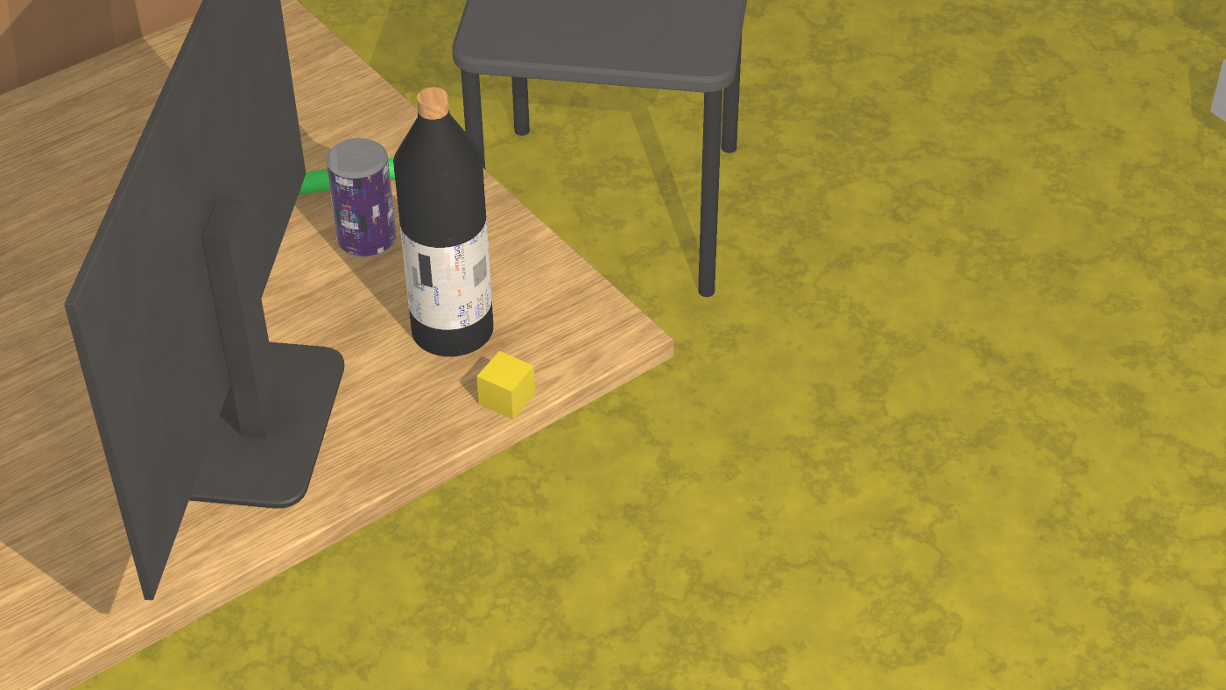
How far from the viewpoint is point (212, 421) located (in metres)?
1.961

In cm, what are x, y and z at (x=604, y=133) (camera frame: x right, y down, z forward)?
(-1.5, -38.6, 373.6)

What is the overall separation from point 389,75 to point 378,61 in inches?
1.95

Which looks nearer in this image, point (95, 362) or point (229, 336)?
point (95, 362)

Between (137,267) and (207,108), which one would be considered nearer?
(137,267)

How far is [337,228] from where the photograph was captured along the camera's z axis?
2.254m

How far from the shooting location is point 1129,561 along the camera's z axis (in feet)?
9.913

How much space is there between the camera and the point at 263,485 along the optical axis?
6.620 feet

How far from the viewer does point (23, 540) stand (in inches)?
78.07

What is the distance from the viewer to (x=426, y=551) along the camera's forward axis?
3.045m

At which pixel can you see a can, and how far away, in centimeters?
(362, 197), 220.1 centimeters

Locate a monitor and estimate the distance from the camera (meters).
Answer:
(200, 294), 1.890 meters

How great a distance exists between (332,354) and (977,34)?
2141mm

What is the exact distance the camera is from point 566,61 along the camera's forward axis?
10.279ft

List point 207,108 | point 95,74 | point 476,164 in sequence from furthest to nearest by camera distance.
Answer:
1. point 95,74
2. point 476,164
3. point 207,108

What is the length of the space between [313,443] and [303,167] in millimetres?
339

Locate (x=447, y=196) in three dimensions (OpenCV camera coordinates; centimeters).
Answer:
(-16.2, -14.5, 200.1)

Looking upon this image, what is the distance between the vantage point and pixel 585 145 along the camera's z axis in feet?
12.176

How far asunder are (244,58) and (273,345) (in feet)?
1.099
